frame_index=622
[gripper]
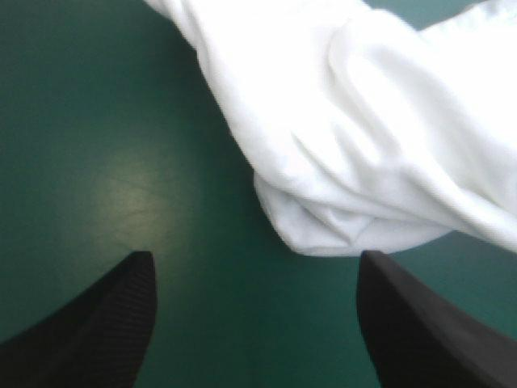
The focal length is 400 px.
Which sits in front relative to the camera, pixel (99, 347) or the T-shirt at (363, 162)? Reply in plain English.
Depth-wise, of pixel (99, 347) and the T-shirt at (363, 162), the nearer is pixel (99, 347).
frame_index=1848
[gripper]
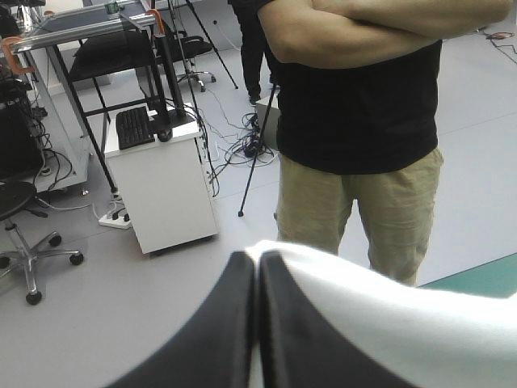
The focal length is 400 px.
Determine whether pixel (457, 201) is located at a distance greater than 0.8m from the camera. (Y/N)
Y.
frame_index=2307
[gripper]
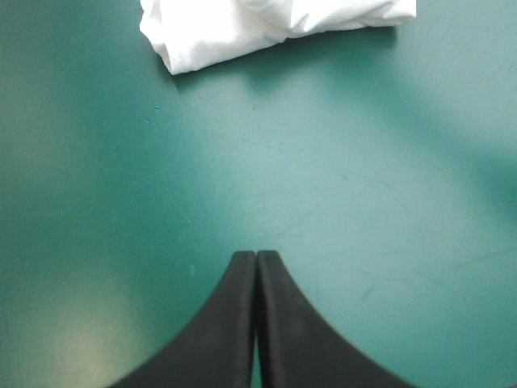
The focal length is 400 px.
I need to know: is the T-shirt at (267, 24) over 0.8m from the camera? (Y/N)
N.
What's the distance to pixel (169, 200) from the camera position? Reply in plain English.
The camera is separated from pixel (169, 200) by 0.339m.
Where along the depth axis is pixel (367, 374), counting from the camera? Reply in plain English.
From the lens, pixel (367, 374) is about 0.061m away.
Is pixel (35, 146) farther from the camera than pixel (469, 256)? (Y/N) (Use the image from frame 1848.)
Y.
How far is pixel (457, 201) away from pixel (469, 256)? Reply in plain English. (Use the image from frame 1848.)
Pixel (457, 201) and pixel (469, 256) sit about 0.379m from each other.
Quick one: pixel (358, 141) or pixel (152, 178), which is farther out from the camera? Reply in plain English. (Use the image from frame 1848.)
Seen from the camera, of pixel (152, 178) and pixel (358, 141) the further one is pixel (152, 178).
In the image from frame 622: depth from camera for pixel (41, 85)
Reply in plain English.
Pixel (41, 85) appears at a camera distance of 0.183m.
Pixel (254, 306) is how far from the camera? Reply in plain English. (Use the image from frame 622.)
Along the camera's viewing axis, pixel (254, 306) is 0.183m out.
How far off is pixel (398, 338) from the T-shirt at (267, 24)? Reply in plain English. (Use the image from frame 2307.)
A string stretched from the T-shirt at (267, 24) to pixel (398, 338) would measure 0.288m.
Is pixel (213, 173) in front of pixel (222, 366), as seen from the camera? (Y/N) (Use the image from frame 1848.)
N.
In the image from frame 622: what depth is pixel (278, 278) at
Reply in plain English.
In camera coordinates, pixel (278, 278) has a depth of 0.180m.
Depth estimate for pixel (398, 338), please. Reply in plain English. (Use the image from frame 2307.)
Along the camera's viewing axis, pixel (398, 338) is 0.311m out.
